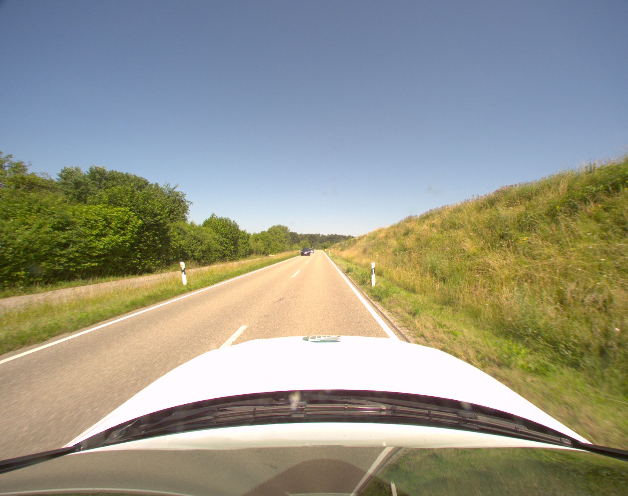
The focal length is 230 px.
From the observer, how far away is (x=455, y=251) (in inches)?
419

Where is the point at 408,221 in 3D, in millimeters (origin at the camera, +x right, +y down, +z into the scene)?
(10749, -2937, 28057)

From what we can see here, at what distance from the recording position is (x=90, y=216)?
42.4 ft

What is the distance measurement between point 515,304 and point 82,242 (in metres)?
17.9

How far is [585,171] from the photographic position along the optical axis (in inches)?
345

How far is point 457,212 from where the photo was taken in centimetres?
1678

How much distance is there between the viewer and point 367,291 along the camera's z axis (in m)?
8.14

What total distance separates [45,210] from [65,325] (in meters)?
11.8

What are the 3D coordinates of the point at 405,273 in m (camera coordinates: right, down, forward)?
(3.73, 1.13, 10.01)

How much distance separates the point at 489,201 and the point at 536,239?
30.1 ft

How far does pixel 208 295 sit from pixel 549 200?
13058 mm

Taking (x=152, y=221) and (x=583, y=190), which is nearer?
(x=583, y=190)

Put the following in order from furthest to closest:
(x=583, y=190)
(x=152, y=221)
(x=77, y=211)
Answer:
(x=152, y=221), (x=77, y=211), (x=583, y=190)

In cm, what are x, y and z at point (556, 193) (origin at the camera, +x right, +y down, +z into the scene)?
(1028, -226, 1016)

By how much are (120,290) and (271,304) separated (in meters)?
7.00

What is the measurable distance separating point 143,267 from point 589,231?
75.0 ft

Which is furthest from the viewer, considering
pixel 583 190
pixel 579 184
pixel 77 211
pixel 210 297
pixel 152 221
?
pixel 152 221

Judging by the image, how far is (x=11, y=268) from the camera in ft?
31.8

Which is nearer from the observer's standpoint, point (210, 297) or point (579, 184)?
point (210, 297)

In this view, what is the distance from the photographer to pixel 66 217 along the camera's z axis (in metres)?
12.1

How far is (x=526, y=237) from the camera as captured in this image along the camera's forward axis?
7.64m

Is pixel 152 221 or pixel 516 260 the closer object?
pixel 516 260

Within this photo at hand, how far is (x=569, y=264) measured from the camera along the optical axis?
5.41 metres
